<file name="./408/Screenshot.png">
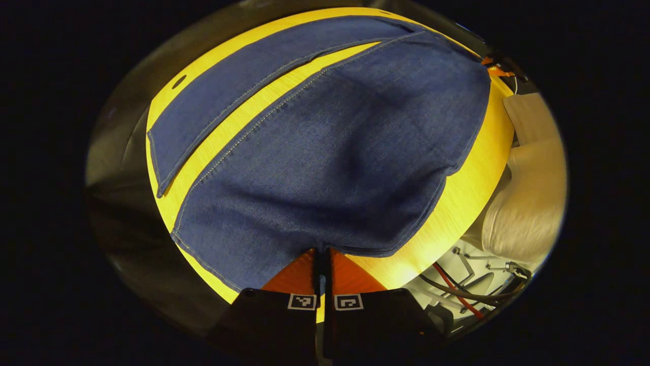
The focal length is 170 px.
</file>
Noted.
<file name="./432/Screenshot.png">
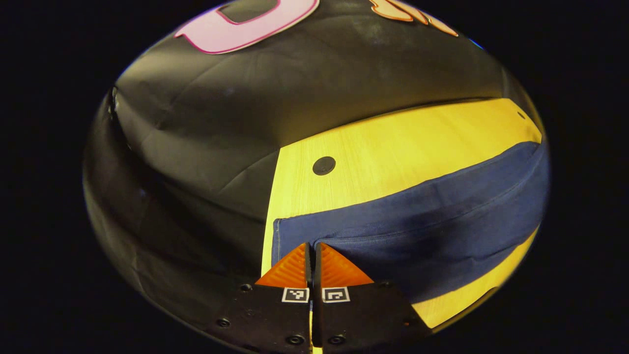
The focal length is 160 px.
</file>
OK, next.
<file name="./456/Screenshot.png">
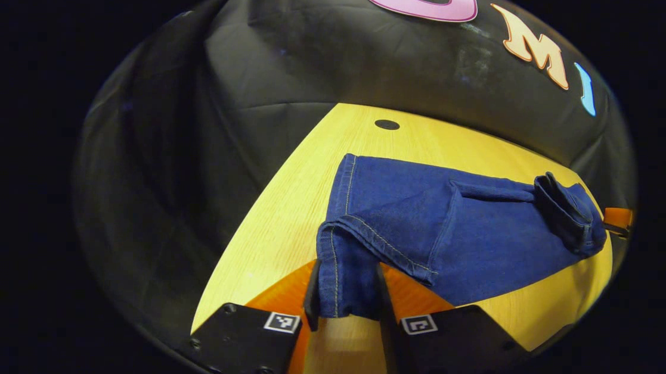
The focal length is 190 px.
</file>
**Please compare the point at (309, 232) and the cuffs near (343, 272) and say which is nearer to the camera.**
cuffs near (343, 272)

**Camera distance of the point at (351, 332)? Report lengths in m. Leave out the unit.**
0.097

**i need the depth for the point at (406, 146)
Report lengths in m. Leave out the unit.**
0.313

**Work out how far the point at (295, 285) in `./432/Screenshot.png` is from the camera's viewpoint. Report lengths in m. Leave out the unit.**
0.067

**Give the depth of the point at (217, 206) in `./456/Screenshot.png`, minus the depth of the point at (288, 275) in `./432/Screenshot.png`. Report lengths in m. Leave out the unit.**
0.489

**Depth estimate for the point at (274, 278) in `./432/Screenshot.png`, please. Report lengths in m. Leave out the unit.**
0.074

